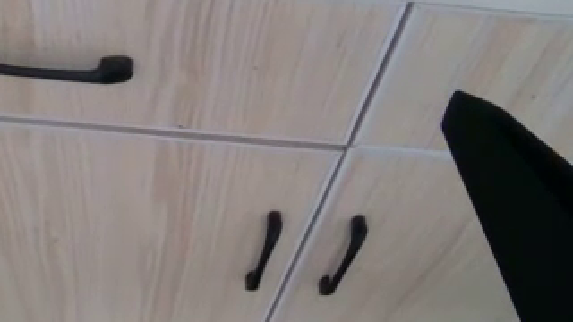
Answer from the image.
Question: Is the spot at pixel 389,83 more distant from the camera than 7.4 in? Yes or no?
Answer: yes

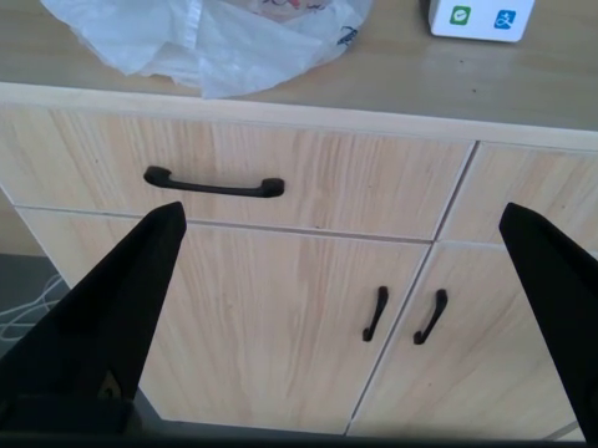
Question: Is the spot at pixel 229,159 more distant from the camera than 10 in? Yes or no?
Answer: yes

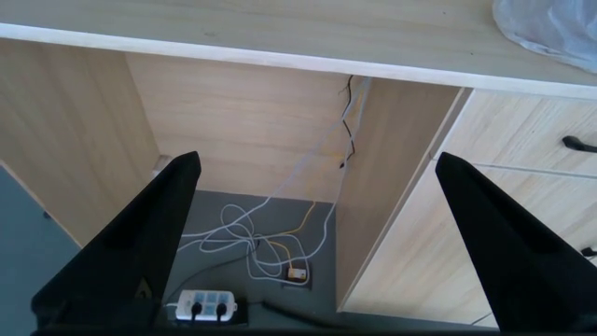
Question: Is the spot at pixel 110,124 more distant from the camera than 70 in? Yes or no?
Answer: no

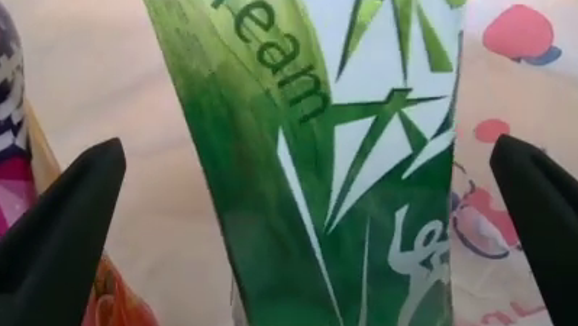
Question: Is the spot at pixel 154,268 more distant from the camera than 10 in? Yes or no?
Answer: no

